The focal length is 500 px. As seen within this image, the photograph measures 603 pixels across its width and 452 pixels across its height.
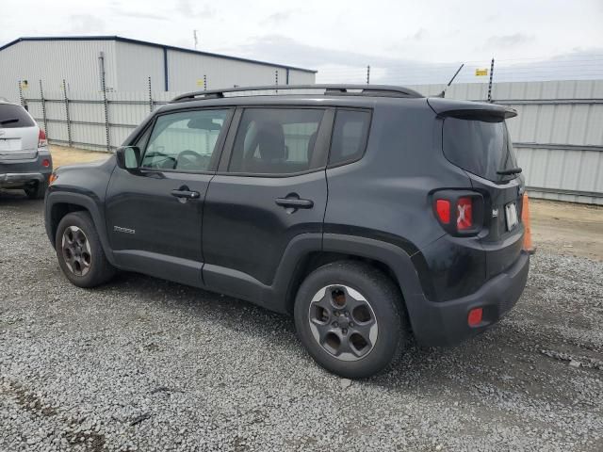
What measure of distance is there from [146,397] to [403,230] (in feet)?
5.66

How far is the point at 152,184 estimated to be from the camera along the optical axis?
12.6 ft

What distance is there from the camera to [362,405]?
281 cm

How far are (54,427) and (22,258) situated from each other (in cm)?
353

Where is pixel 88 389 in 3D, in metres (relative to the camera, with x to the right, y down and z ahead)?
(-1.23, 0.95, 2.87)

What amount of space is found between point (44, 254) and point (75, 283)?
1.41 meters

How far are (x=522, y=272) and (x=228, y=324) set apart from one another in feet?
7.04

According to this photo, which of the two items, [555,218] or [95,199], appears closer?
[95,199]

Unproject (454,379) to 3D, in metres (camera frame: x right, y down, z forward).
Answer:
(0.97, 0.97, 3.13)

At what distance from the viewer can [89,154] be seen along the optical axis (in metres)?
18.8

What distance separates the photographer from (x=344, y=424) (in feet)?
8.63

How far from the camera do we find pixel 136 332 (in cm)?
366

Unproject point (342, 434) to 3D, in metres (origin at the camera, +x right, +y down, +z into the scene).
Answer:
(0.21, 1.07, 2.54)

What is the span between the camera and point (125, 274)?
4.84 metres

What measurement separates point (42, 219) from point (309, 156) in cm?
587

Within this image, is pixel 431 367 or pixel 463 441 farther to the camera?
pixel 431 367

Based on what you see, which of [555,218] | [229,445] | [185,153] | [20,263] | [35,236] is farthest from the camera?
[555,218]

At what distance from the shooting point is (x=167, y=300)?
431 centimetres

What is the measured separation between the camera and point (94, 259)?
14.2 ft

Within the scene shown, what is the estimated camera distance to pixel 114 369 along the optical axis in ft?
10.2

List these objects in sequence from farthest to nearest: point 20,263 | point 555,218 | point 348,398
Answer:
1. point 555,218
2. point 20,263
3. point 348,398

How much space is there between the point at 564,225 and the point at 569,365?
5.68 meters
